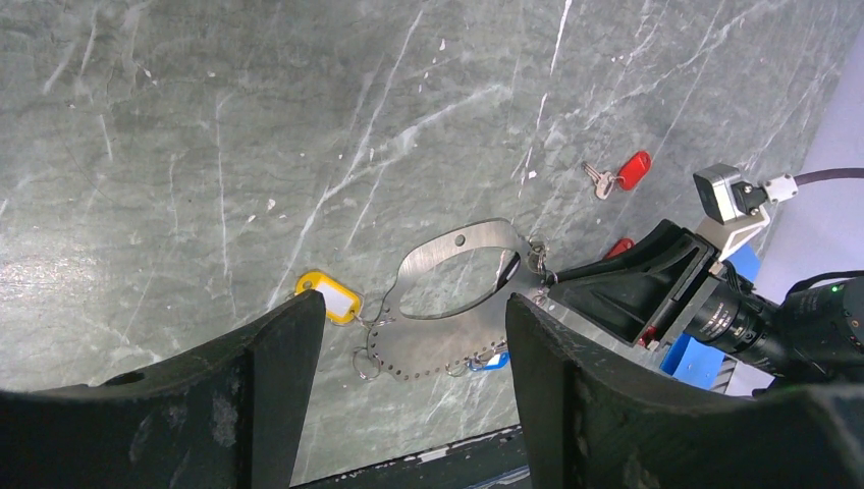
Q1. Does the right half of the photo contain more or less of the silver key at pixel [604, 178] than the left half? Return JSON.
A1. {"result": "more"}

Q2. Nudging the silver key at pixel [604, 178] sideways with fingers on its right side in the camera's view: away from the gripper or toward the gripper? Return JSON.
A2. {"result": "toward the gripper"}

